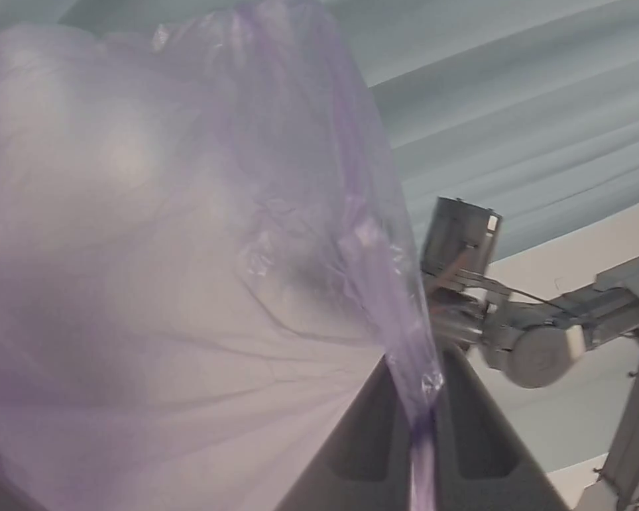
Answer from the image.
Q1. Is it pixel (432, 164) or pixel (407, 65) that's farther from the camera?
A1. Pixel (432, 164).

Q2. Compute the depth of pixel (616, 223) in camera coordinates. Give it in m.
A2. About 1.691m.

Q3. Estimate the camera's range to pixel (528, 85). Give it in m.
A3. About 0.481m.

